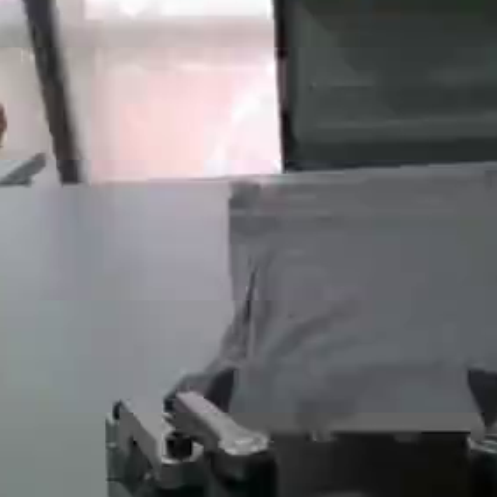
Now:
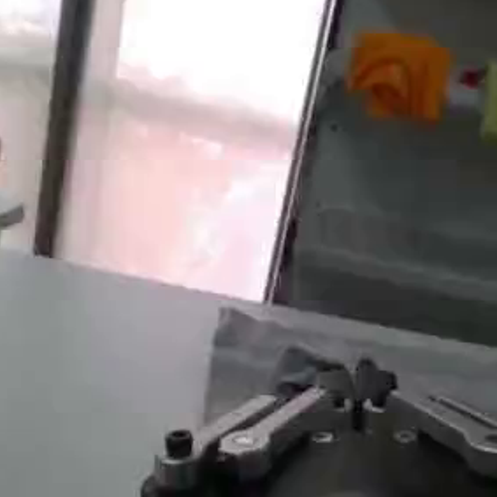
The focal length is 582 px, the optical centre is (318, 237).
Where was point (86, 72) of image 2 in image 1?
[58, 22]
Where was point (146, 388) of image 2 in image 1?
[183, 249]
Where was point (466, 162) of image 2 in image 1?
[442, 8]
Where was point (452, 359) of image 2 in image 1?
[438, 178]
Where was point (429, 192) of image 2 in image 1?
[413, 48]
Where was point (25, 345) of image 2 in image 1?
[81, 242]
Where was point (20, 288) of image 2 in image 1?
[63, 208]
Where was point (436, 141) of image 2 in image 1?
out of view
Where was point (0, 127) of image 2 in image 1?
out of view
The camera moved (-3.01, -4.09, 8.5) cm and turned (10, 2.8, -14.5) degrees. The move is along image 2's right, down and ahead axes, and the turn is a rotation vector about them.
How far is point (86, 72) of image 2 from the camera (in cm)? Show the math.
In image 1: (58, 22)
Lens distortion: small
With the camera's turn undone = (58, 22) rotated by (-10, -2.8, 14.5) degrees = (87, 69)
Parallax in y = 69 - 72 = -3 px, too small to triangulate
Depth ≈ 163.9 cm
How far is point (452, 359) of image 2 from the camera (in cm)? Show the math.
In image 1: (438, 178)
Lens distortion: small
With the camera's turn undone = (438, 178) rotated by (-10, -2.8, 14.5) degrees = (407, 307)
Parallax in y = 307 - 359 = -52 px
Pixels from centre = 307 - 237 = 70 px
Depth = (focal length × move down - pixels from centre × move ahead) / parallax = (582 × (-4.09) - 70 × 8.5) / (-52) = (-2380.38 - 595) / (-52) = -2975.38 / (-52) = 57.2 cm
